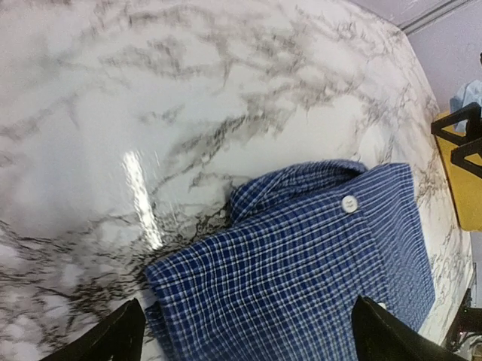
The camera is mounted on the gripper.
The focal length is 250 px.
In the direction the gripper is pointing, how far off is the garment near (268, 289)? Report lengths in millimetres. 41 millimetres
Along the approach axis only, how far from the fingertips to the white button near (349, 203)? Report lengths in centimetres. 9.6 centimetres
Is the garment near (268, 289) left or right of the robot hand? Right
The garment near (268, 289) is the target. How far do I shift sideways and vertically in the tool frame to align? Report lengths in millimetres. 12 millimetres to the right, 28 millimetres down
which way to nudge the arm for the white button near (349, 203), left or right Right
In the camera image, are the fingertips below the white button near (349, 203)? Yes
